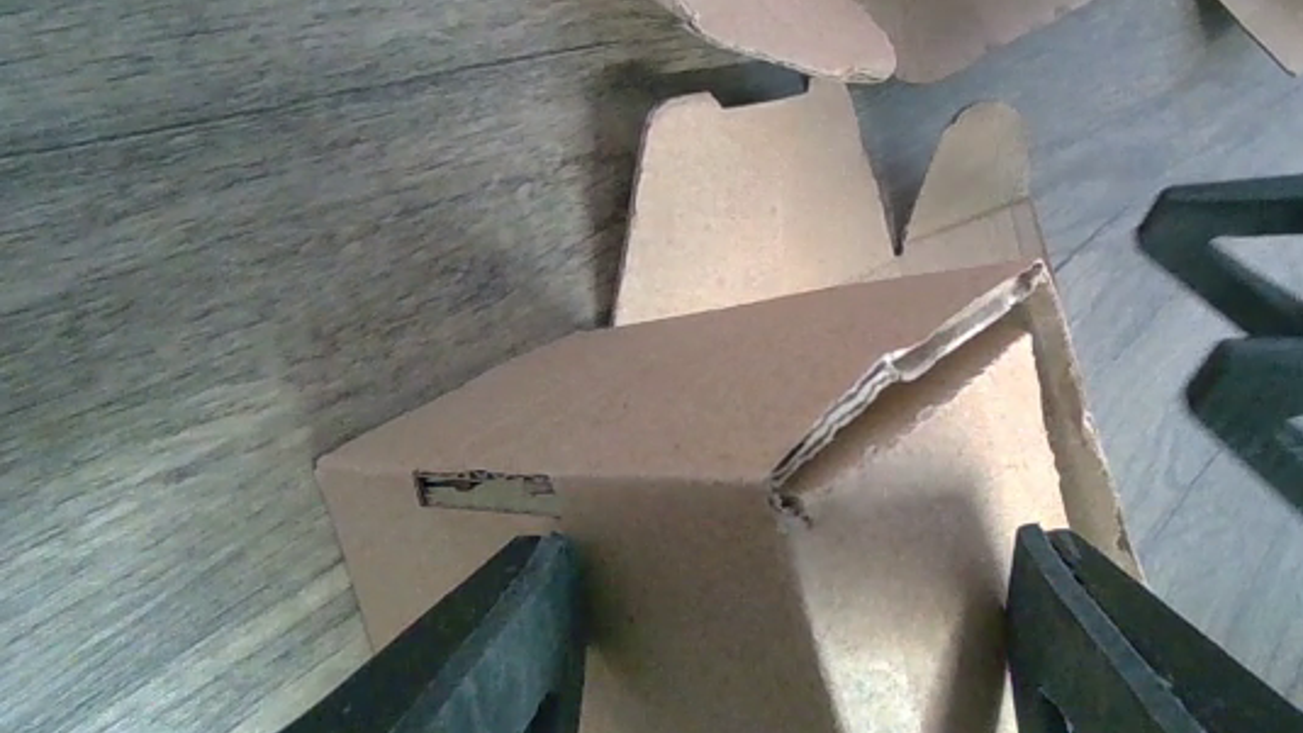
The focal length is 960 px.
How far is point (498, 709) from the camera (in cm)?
6.8
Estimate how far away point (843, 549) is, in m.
0.077
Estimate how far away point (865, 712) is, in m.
0.078
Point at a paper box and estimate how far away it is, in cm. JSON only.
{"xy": [792, 478], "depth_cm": 7.7}
